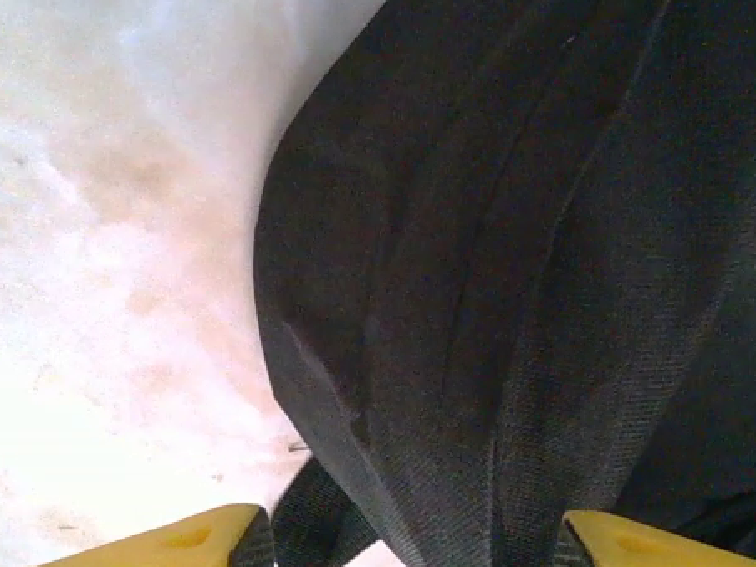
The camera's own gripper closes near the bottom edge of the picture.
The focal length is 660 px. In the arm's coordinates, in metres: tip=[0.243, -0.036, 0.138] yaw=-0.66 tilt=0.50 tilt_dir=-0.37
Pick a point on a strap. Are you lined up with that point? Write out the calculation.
Strap: pixel (311, 521)
Going straight down, the gripper lands at: (223, 296)
Error right in the image ~ 0.021 m
Error up in the image ~ -0.082 m
Image right, in the arm's axes = (cos(yaw), sin(yaw)) = (cos(-0.66), sin(-0.66)) = (0.790, -0.613)
Image up, in the arm's axes = (-sin(yaw), cos(yaw)) = (0.613, 0.790)
Move = error right * image right + error up * image up = 0.021 * (0.790, -0.613) + (-0.082) * (0.613, 0.790) = (-0.034, -0.078) m
New position = tip + move = (0.243, -0.036) + (-0.034, -0.078) = (0.209, -0.114) m
Length of the move = sqrt((-0.034)**2 + (-0.078)**2) = 0.085 m
Lined up (within 0.02 m)? 0.085 >= 0.02, so no
